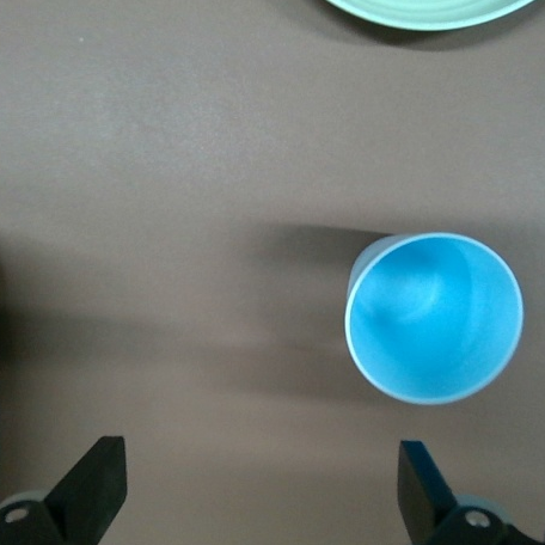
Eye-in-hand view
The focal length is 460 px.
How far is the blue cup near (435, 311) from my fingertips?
155 millimeters.
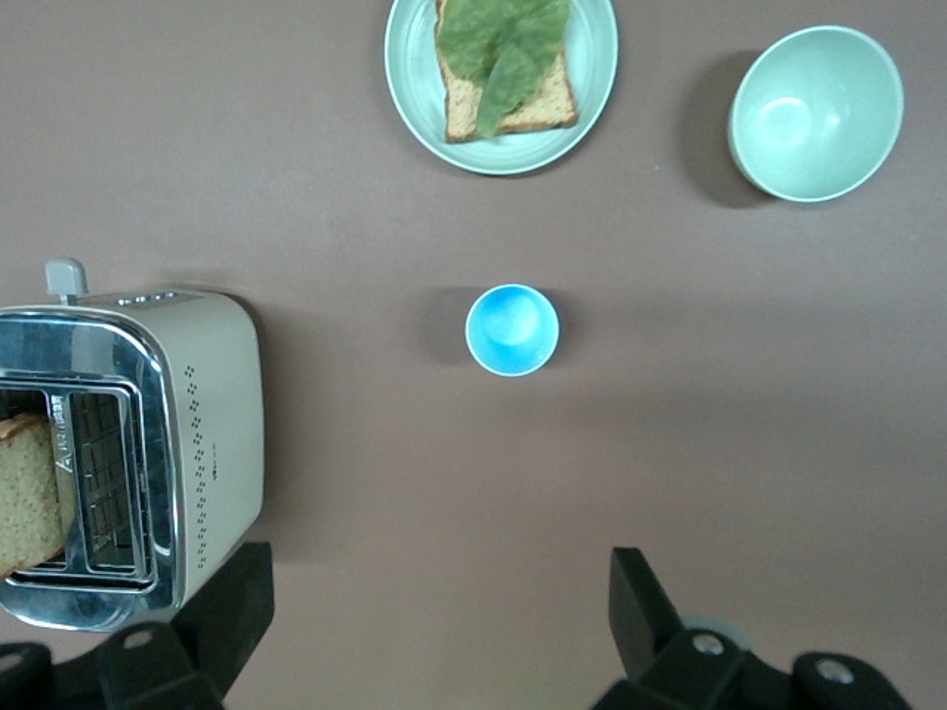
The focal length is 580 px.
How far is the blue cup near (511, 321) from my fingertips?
400 millimeters.
